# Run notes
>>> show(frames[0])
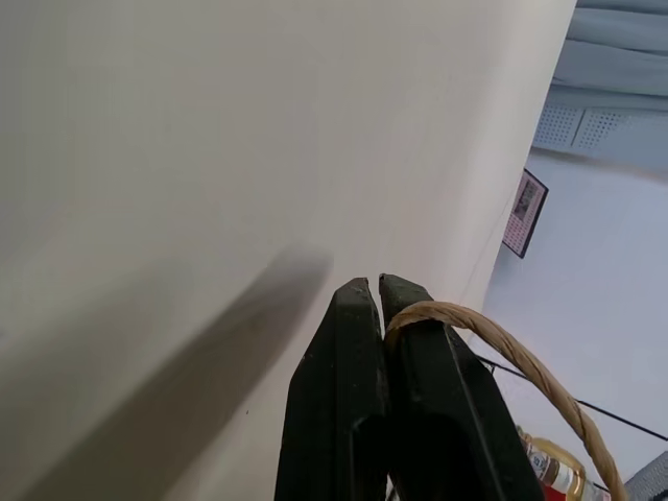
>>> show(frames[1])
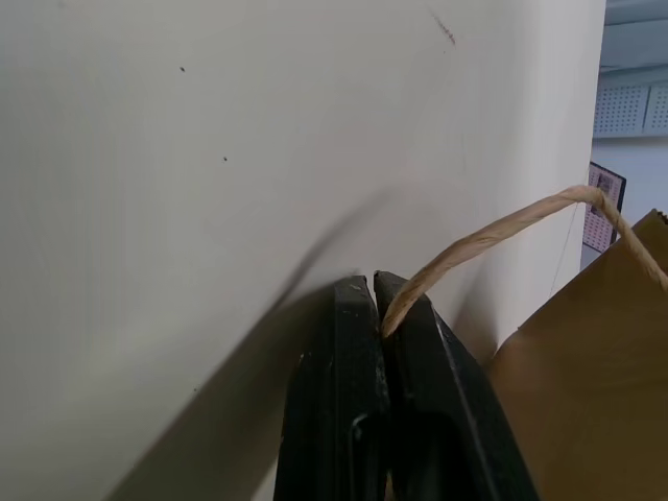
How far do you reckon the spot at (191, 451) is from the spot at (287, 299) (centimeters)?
3.4
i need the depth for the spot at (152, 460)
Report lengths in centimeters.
7.0
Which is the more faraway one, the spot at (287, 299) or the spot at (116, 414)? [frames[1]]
spot at (287, 299)
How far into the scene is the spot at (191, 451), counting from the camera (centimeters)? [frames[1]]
7.5
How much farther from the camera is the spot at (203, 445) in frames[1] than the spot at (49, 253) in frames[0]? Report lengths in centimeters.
2.3
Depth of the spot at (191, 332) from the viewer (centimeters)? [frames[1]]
7.2
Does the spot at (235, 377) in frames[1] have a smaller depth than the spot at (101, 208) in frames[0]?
no
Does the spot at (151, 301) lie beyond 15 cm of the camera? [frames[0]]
no
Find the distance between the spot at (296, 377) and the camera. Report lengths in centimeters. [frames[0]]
6.9
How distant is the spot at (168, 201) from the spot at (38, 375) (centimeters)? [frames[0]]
3.0
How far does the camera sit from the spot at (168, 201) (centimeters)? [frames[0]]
6.4
